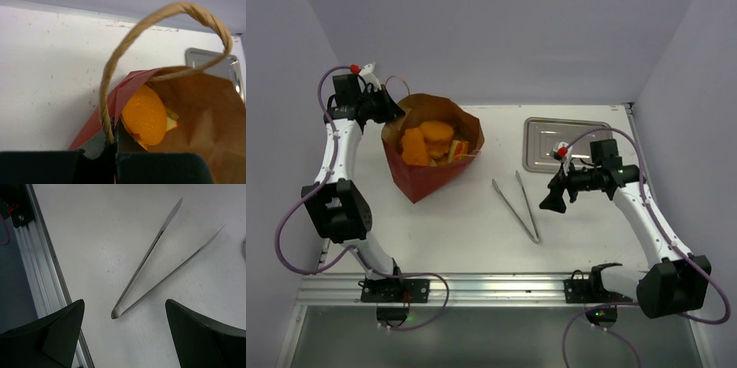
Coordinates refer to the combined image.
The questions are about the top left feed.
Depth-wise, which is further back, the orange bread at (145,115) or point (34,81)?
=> point (34,81)
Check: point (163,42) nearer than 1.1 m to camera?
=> yes
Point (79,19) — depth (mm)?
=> 392 mm
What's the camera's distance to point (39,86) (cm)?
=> 33.0 cm
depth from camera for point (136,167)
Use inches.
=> 1.2 in
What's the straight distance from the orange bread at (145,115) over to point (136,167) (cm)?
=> 21.3 cm
